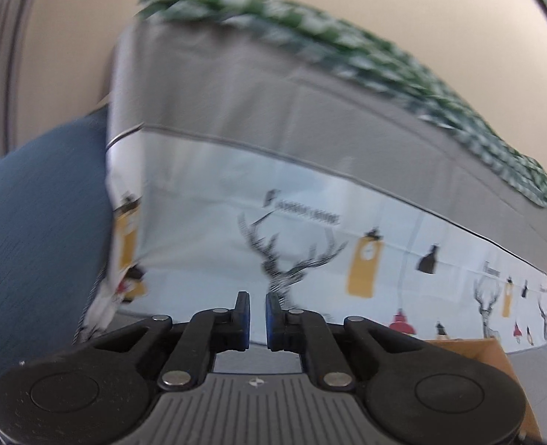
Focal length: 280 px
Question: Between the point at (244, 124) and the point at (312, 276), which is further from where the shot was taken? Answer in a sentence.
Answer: From the camera's viewpoint, the farther of the point at (312, 276) and the point at (244, 124) is the point at (312, 276).

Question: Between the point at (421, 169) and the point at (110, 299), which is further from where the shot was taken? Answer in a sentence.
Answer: From the camera's viewpoint, the farther of the point at (110, 299) and the point at (421, 169) is the point at (421, 169).

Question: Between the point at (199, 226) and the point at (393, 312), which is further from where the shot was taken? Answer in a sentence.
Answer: From the camera's viewpoint, the farther of the point at (393, 312) and the point at (199, 226) is the point at (393, 312).

